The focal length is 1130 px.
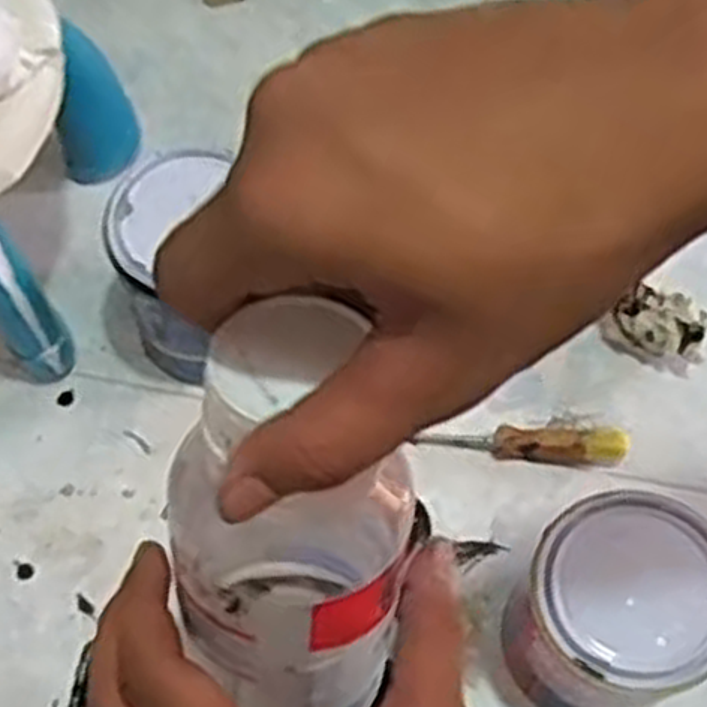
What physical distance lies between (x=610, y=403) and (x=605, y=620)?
203 millimetres

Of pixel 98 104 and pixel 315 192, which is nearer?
pixel 315 192

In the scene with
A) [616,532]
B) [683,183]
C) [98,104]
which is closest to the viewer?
[683,183]

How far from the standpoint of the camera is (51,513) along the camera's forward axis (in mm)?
736

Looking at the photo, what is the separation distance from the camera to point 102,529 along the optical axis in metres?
0.730

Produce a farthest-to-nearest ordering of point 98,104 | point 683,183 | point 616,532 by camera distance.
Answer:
point 98,104 → point 616,532 → point 683,183

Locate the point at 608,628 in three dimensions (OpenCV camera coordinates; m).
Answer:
(0.131, 0.141, 0.579)

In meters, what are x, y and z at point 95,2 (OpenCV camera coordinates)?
(-0.204, -0.275, 0.908)

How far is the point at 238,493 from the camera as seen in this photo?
0.276 m

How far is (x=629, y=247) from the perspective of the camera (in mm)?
243

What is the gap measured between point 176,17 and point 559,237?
72.7cm

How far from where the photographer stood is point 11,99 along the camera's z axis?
63.2cm

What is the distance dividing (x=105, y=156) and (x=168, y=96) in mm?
78

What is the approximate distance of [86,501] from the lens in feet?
2.429

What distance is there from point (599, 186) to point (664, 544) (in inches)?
15.59

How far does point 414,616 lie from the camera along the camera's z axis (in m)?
0.369

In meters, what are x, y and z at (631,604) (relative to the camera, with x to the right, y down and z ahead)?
(0.142, 0.129, 0.582)

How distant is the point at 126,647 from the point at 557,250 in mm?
181

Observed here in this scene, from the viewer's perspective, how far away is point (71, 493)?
0.742 metres

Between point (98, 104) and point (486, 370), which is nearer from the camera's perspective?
point (486, 370)

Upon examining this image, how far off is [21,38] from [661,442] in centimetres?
46.2

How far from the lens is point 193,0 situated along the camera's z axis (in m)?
0.912
